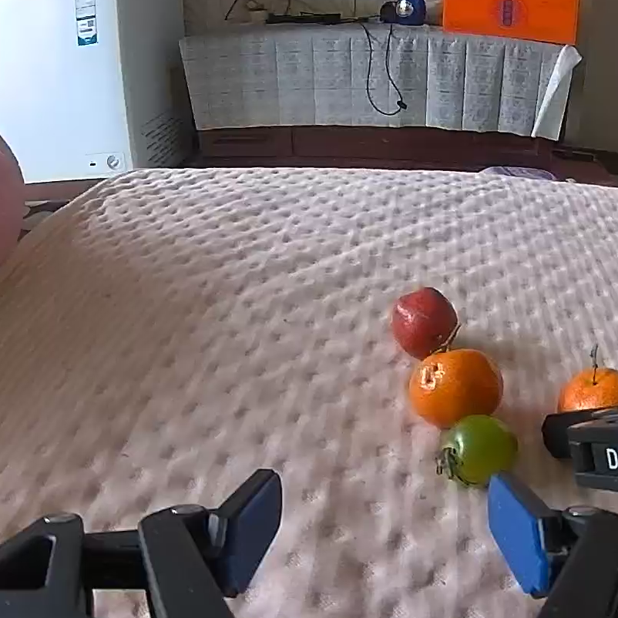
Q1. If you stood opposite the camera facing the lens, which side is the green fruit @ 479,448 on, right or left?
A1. left

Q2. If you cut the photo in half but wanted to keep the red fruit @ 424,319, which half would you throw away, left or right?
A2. left

